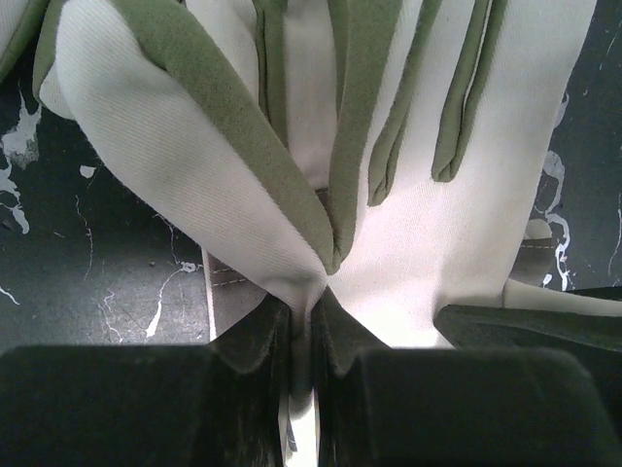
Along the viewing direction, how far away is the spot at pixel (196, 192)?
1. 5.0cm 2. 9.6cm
2. 9.6cm
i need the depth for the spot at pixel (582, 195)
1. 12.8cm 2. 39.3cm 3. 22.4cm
3. 22.4cm
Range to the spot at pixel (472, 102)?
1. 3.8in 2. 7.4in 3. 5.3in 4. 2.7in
3. 5.3in
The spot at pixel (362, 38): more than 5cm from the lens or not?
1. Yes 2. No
1. Yes
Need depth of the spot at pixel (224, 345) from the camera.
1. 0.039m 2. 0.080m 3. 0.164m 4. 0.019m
2. 0.080m
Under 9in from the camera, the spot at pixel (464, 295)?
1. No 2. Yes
2. Yes
